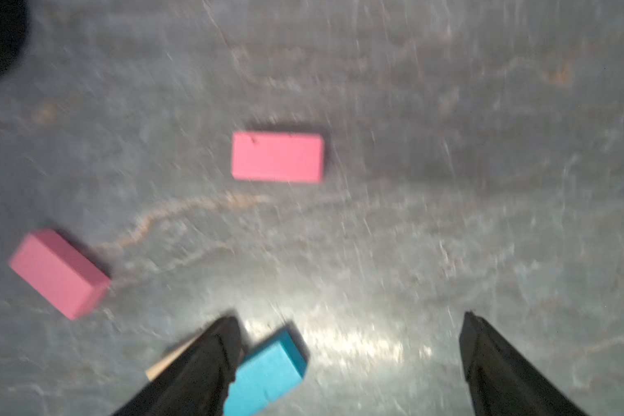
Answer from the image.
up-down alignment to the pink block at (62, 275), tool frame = down 5.5 centimetres
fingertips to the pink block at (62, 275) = 22.5 centimetres
